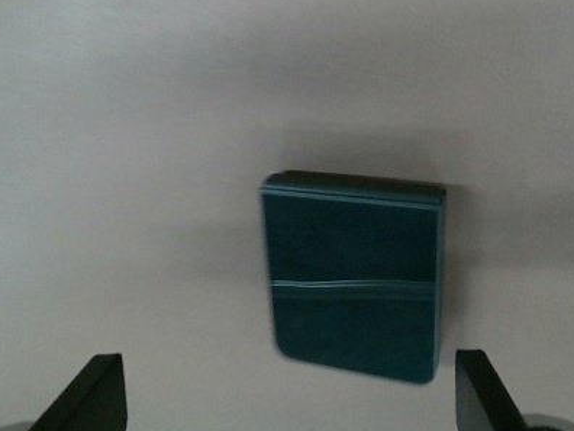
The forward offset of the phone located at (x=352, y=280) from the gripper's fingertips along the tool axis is 0.05 meters.
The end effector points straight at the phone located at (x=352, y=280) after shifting 0.02 meters to the right and 0.01 meters up.
